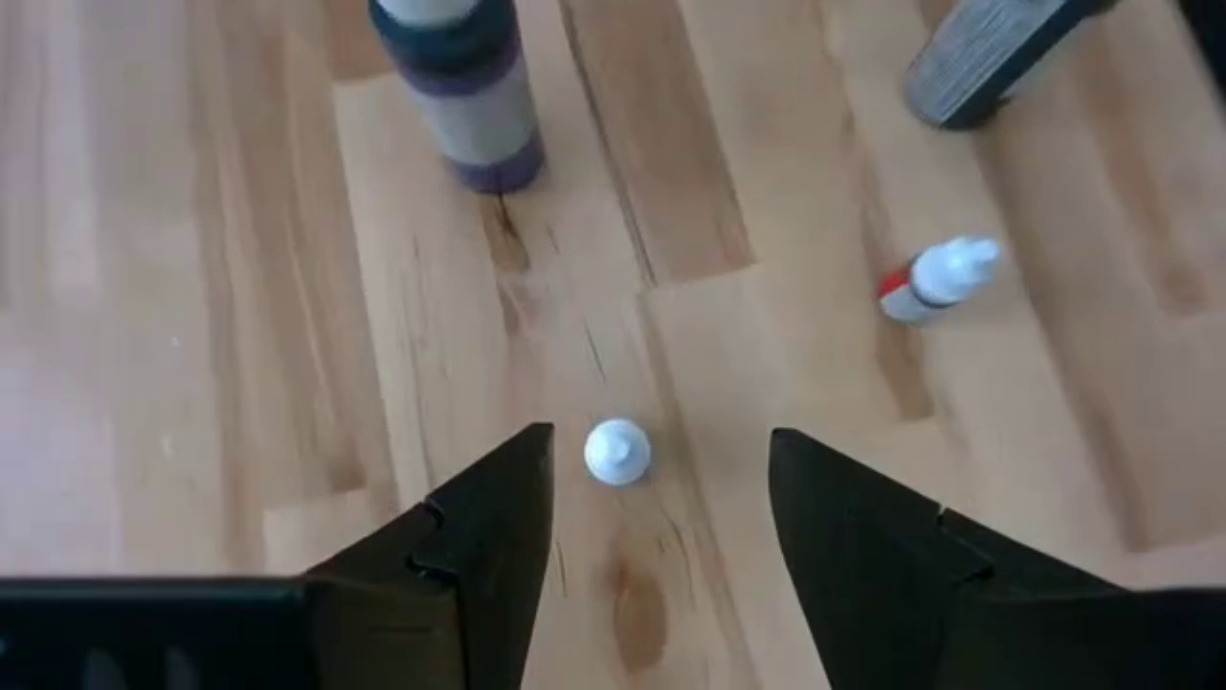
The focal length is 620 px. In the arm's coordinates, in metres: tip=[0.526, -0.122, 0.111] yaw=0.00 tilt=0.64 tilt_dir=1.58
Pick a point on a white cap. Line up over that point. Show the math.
White cap: at (619, 447)
Going straight down, the gripper lands at: (655, 494)
Gap right in the image ≈ -0.010 m
Gap up in the image ≈ 0.009 m
Image right, in the arm's axes = (cos(yaw), sin(yaw)) = (cos(0.00), sin(0.00)) = (1.000, 0.000)
Image up, in the arm's axes = (-sin(yaw), cos(yaw)) = (0.000, 1.000)
Move = gap right · image right + gap up · image up = -0.010 · (1.000, 0.000) + 0.009 · (0.000, 1.000) = (-0.010, 0.009) m
Goal = tip + move = (0.526, -0.122) + (-0.010, 0.009) = (0.516, -0.113) m
Distance to move = √((-0.010)² + 0.009²) = 0.013 m
Lined up before moving (within 0.02 m)? 0.013 < 0.02, so yes
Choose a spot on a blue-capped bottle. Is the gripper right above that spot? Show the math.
Blue-capped bottle: at (449, 37)
Going straight down, the gripper lands at: (655, 494)
Gap right in the image ≈ -0.048 m
Gap up in the image ≈ 0.097 m
Image right, in the arm's axes = (cos(yaw), sin(yaw)) = (cos(0.00), sin(0.00)) = (1.000, 0.000)
Image up, in the arm's axes = (-sin(yaw), cos(yaw)) = (0.000, 1.000)
Move = gap right · image right + gap up · image up = -0.048 · (1.000, 0.000) + 0.097 · (0.000, 1.000) = (-0.048, 0.097) m
Goal = tip + move = (0.526, -0.122) + (-0.048, 0.097) = (0.478, -0.025) m
Distance to move = √((-0.048)² + 0.097²) = 0.108 m
Lined up (within 0.02 m)? 0.108 ≥ 0.02, so no
